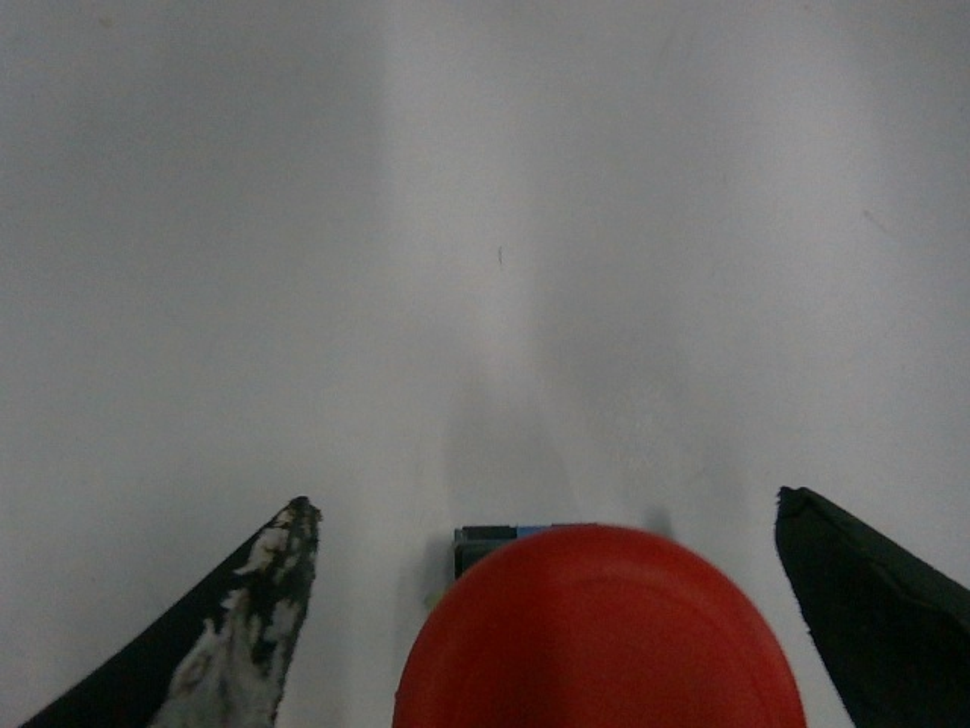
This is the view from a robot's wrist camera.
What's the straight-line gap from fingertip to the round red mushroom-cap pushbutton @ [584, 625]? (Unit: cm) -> 3.3 cm
